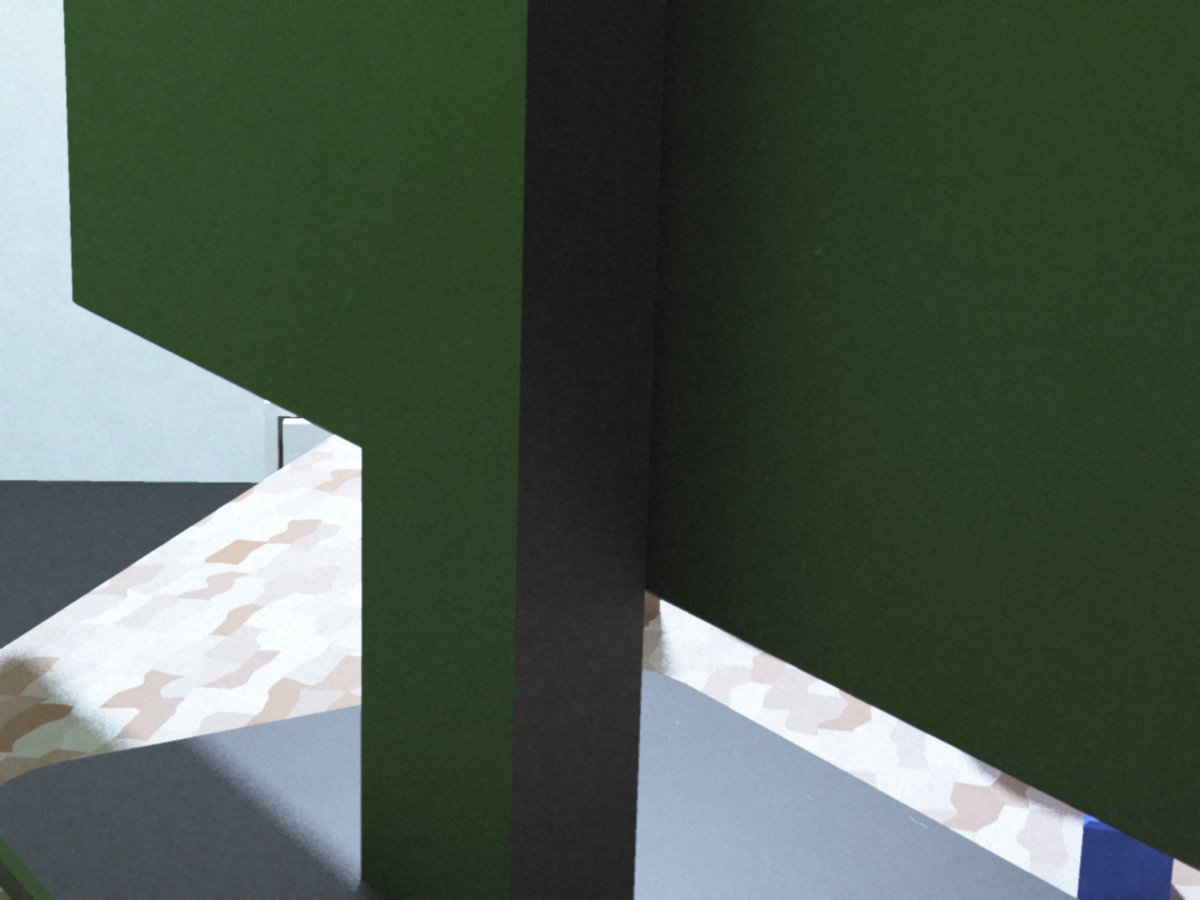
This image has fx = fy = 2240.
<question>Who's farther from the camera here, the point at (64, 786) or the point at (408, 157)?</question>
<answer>point at (64, 786)</answer>
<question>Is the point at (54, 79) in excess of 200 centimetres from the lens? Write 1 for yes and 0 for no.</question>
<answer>1</answer>
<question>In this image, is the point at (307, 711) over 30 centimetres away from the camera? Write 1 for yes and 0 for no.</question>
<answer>1</answer>
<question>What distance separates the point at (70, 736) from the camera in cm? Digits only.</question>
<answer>51.1</answer>
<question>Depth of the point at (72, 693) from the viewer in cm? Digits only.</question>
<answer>53.7</answer>
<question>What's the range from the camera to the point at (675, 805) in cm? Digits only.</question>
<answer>45.9</answer>
